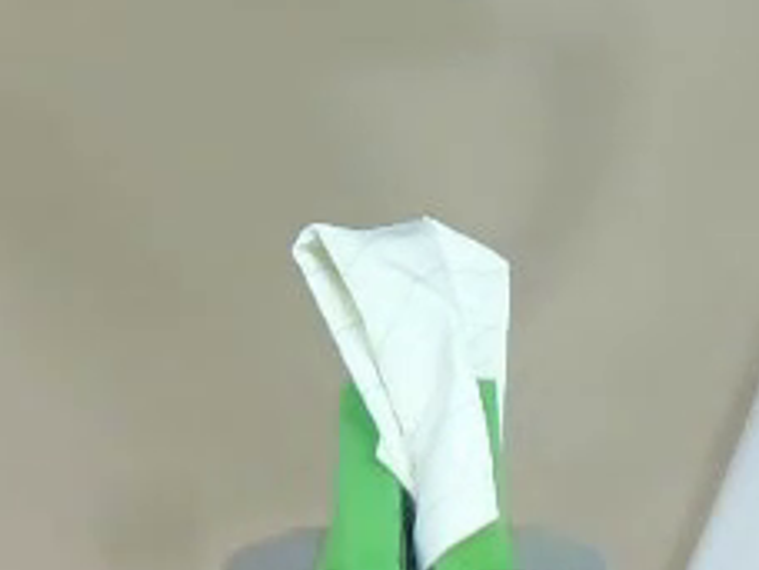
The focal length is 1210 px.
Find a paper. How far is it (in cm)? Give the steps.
Pixel: (414, 298)
Edge pixels: (387, 227), (498, 498)
Span in pixels = sqrt((498 - 387)^2 + (498 - 227)^2) = 293 px
Real span ≈ 3.3 cm
Distance = focal length * real span / span in pixels = 1210 * 3.3 / 293 = 13.6 cm
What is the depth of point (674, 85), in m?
0.345
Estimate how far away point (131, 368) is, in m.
0.340
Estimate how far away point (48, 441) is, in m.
0.342
